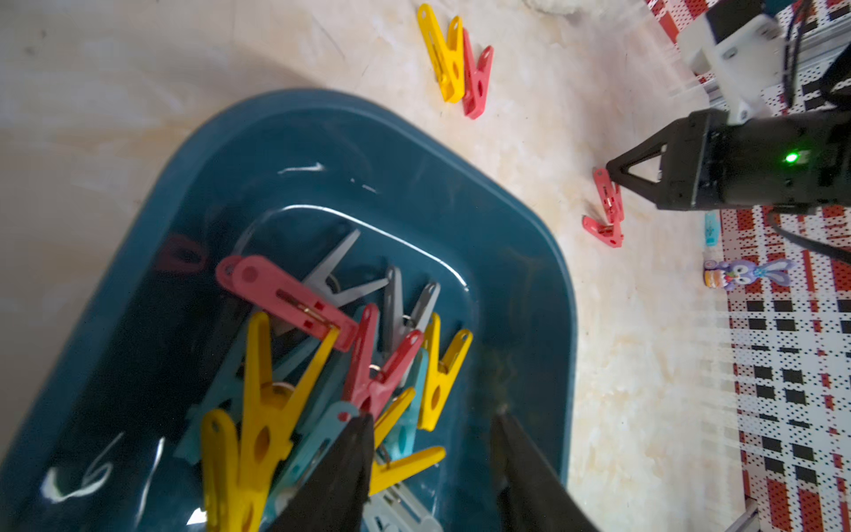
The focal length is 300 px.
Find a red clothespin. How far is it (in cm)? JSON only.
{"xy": [252, 278], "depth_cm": 9.6}
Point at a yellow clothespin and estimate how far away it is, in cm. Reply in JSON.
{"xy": [444, 52], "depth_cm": 18.9}
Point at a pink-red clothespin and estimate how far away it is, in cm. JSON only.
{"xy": [477, 72], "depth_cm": 20.3}
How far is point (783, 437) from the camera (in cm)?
48.6
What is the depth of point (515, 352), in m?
0.166
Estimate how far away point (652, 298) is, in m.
0.352
